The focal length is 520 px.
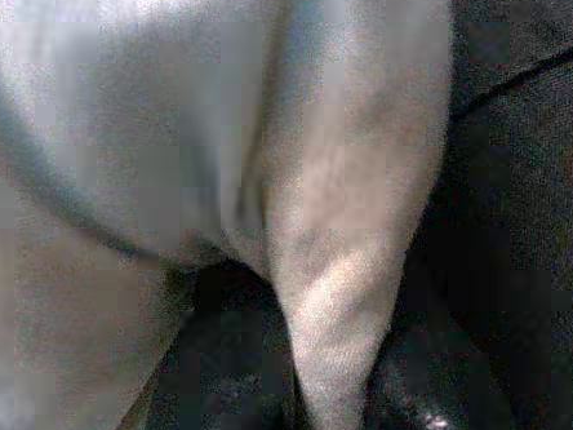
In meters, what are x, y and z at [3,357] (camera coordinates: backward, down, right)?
(-0.076, 0.021, -0.042)

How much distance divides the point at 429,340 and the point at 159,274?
0.04 meters

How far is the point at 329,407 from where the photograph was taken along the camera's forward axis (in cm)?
6.3

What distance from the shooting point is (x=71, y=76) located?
0.06 meters

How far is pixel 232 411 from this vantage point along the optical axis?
59 mm

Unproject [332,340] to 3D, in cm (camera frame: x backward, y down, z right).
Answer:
(-6.1, 1.4, 0.5)

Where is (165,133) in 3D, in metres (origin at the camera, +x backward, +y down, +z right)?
(-0.060, -0.009, -0.014)

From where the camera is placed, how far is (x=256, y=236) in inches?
2.49

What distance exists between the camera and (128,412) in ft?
0.29

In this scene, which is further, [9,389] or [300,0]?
[9,389]

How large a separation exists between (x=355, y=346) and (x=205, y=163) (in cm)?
2.7

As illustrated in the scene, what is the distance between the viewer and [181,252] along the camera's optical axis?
70 millimetres

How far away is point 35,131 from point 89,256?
1.8cm

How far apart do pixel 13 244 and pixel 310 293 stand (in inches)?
1.52

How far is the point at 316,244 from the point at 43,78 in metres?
0.04

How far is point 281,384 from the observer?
0.06m

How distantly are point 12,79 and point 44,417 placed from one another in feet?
0.17

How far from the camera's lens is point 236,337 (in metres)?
0.07

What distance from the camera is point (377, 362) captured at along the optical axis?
6.2 cm
